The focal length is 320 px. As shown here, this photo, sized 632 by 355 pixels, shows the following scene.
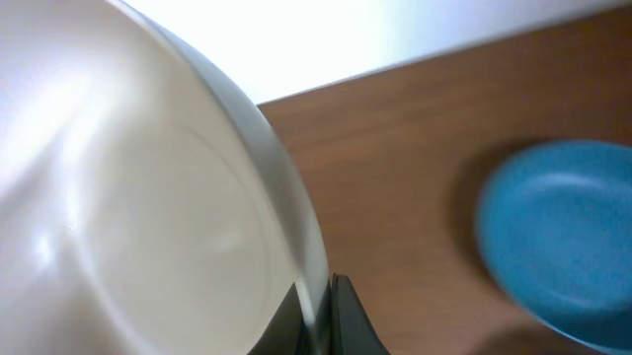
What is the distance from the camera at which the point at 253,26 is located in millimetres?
441

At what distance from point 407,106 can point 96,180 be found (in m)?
0.42

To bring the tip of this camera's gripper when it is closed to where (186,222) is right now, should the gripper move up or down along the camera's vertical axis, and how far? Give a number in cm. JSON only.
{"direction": "up", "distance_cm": 1.8}

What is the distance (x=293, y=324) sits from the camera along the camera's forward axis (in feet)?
0.22

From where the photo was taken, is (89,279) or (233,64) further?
(233,64)

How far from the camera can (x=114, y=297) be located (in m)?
0.14

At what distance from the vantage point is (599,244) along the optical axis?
13.12 inches

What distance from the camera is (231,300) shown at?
11.8 cm

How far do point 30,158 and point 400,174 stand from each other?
378 mm

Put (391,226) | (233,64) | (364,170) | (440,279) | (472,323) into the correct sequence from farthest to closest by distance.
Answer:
(233,64) > (364,170) > (391,226) > (440,279) > (472,323)

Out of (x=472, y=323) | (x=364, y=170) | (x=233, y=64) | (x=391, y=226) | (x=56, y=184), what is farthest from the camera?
(x=233, y=64)

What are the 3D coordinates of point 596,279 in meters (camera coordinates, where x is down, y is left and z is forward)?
(0.104, -0.287, 0.321)

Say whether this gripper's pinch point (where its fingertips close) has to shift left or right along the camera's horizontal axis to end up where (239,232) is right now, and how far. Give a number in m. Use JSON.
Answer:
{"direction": "left", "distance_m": 0.025}

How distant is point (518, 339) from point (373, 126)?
0.31m

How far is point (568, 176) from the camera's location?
362mm

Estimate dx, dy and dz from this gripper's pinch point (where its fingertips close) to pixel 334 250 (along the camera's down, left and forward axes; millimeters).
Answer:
(59, -27, 308)

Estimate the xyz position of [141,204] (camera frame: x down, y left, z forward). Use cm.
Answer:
(1.1, 6.6, 12.2)

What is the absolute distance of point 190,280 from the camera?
12.2 cm

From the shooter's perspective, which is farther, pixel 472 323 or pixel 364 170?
pixel 364 170

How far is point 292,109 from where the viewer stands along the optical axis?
52.8cm

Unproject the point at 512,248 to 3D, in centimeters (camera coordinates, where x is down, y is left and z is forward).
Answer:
(7.9, -21.9, 35.1)

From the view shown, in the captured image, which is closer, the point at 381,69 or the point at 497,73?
the point at 497,73

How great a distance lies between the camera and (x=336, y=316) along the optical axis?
0.225 ft

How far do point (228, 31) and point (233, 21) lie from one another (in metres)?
0.02

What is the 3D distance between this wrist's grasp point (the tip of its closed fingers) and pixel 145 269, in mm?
75

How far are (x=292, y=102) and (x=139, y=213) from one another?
1.433ft
